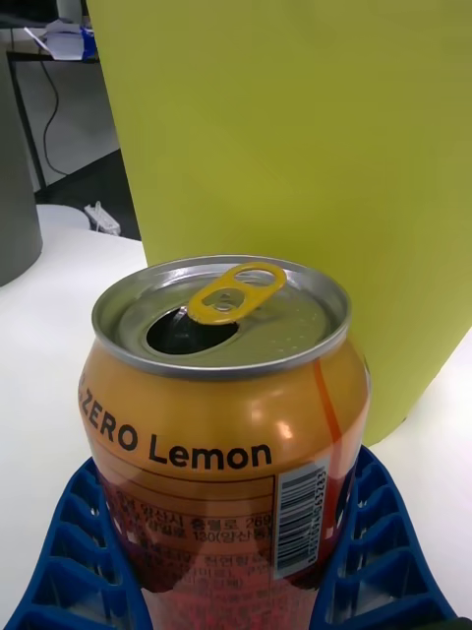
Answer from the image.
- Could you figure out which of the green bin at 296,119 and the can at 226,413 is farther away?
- the green bin
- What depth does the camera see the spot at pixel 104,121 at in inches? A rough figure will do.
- 95 in
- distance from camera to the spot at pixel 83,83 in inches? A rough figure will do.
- 85 in
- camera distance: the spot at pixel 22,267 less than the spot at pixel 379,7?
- no
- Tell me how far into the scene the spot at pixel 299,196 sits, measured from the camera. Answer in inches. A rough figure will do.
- 4 in
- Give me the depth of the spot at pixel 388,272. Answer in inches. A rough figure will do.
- 5 in
